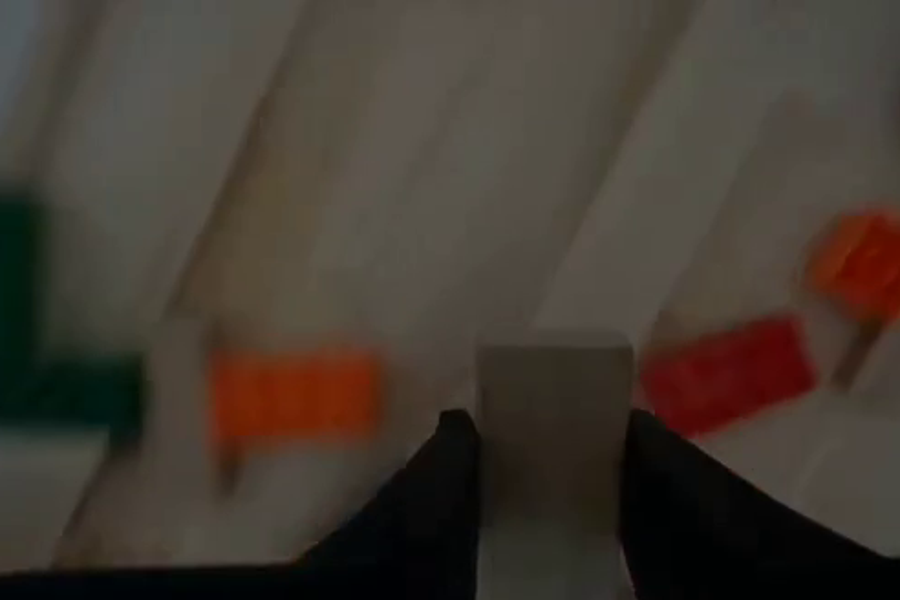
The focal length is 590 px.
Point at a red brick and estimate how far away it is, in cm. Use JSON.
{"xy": [727, 374], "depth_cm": 22.8}
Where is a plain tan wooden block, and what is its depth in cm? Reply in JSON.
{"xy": [551, 421], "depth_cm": 9.2}
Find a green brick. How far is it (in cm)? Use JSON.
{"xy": [0, 330], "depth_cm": 23.0}
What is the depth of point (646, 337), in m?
0.247
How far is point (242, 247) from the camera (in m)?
0.244
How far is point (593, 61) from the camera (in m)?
0.234
